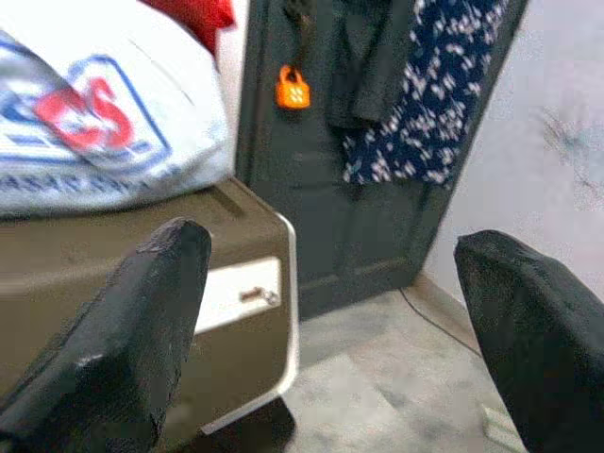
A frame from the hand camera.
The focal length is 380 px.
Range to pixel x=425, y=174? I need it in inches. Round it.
I'd say 42 inches.

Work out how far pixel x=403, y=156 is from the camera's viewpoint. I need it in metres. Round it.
Around 1.04 metres.

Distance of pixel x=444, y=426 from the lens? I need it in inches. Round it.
About 39 inches from the camera.

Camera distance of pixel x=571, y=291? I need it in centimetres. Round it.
It's roughly 7 centimetres from the lens.

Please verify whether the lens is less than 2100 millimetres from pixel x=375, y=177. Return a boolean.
true

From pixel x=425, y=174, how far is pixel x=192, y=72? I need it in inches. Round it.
Just about 32 inches.

